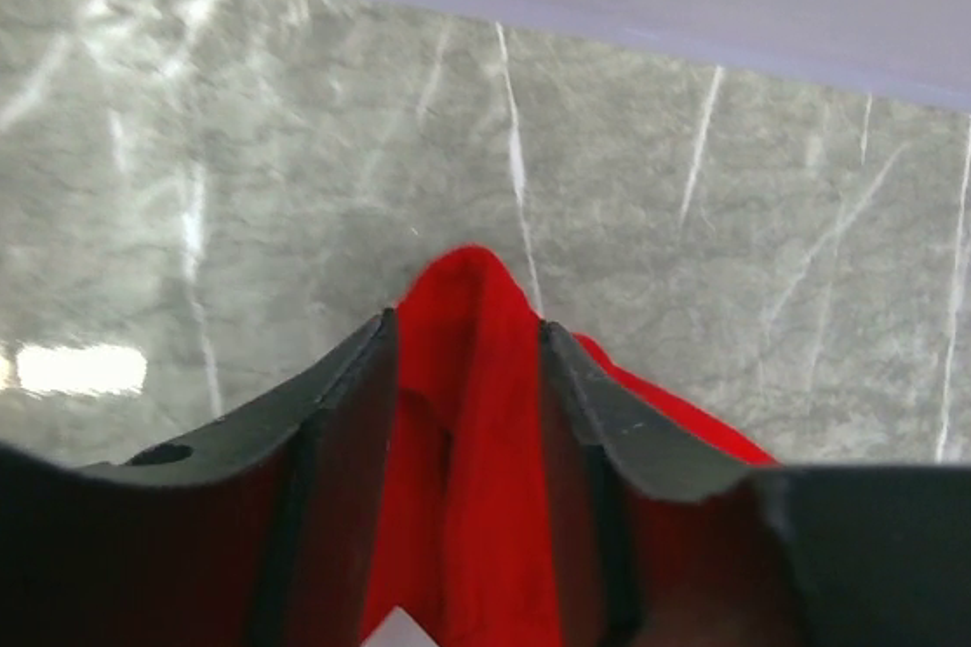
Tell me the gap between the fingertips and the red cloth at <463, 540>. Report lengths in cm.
I estimate 7.3 centimeters.
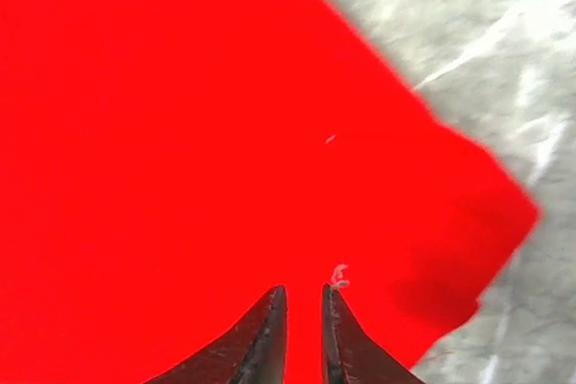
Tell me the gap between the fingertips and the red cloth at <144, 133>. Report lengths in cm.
I estimate 10.2 centimeters.
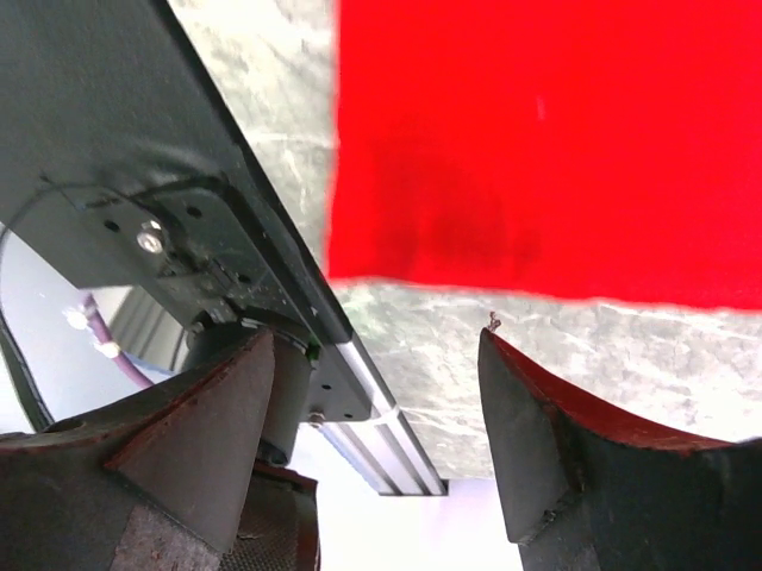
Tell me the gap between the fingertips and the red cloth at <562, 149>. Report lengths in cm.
I estimate 8.9 centimeters.
